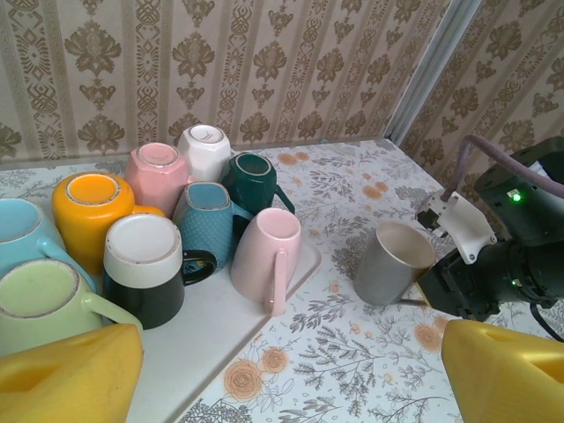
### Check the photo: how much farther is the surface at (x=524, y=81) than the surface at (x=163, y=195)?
approximately 10.2 inches

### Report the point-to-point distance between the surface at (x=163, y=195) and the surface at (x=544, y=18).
approximately 29.1 inches

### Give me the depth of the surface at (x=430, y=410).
approximately 15.4 inches

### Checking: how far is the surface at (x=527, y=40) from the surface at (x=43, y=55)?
approximately 32.2 inches

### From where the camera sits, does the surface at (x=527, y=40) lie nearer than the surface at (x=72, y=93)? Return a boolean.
false

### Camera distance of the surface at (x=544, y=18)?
approximately 24.7 inches

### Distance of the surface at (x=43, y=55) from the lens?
approximately 17.5 inches

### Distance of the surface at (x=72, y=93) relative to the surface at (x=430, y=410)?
approximately 24.8 inches

